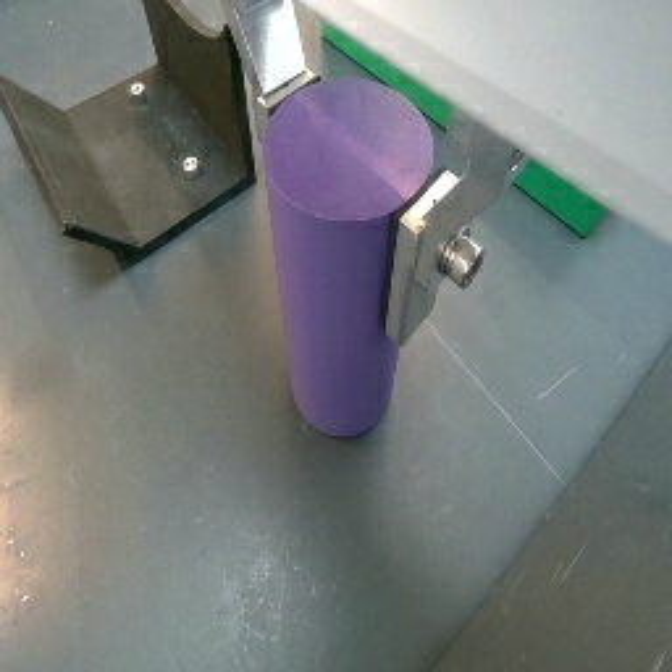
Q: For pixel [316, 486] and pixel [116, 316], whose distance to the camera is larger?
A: Pixel [116, 316]
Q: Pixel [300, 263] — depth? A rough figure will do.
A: 12 cm
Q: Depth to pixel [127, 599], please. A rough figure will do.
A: 16 cm
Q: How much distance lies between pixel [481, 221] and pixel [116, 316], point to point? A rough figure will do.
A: 21 cm
